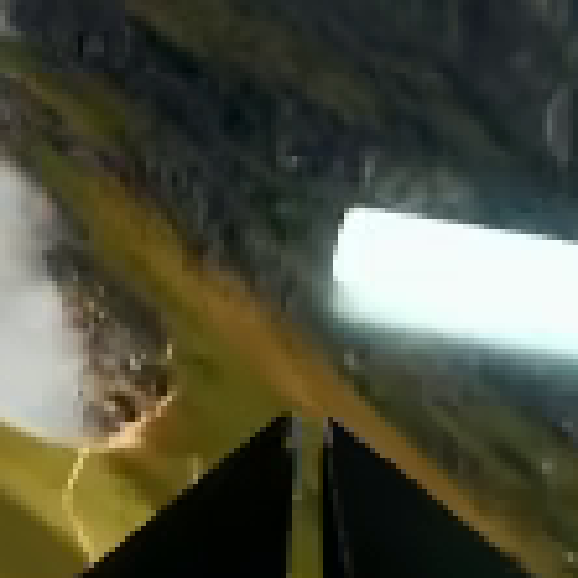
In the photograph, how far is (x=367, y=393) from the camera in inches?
19.13

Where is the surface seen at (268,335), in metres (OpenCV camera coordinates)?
(-0.009, 0.019, 0.495)

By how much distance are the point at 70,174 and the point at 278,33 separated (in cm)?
11.2

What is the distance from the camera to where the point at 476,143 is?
516mm

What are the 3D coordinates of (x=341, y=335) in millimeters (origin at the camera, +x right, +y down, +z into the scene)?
(22, 19, 494)

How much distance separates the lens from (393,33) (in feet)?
1.751

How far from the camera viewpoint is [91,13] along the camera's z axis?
546mm

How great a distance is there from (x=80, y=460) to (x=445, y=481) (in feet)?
0.482

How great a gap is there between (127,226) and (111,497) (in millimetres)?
116

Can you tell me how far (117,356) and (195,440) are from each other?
4.9 cm

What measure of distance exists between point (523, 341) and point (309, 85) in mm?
147

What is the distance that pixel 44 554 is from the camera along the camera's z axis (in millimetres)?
472

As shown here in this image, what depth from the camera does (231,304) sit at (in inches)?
19.70

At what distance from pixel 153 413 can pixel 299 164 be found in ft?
0.409

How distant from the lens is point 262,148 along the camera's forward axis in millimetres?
521

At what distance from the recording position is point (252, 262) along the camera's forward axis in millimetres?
505

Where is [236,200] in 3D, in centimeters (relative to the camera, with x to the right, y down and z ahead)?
(-2.2, -3.8, 51.4)

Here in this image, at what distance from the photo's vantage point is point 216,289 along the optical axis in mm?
503
